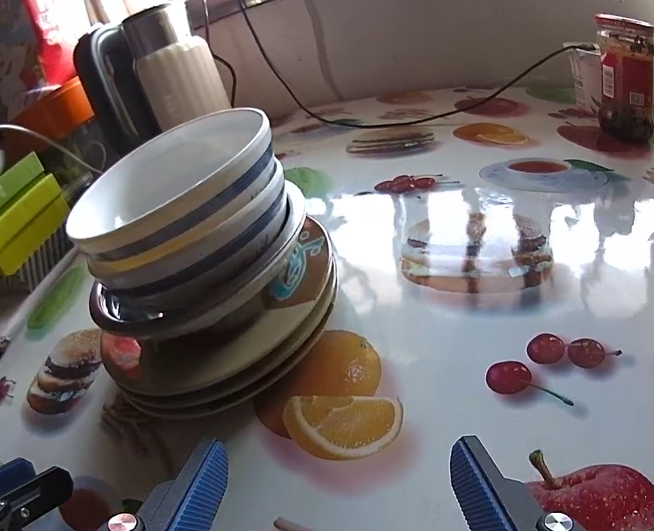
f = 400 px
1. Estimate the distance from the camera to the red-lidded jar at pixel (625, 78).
10.9in
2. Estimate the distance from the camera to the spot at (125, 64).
14.7in
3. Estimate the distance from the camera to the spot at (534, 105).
17.0in
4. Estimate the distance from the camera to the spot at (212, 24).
22.1in
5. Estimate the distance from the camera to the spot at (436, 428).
5.9in
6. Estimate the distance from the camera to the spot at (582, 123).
14.5in
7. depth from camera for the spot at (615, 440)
4.6in
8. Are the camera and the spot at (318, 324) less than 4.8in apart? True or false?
false
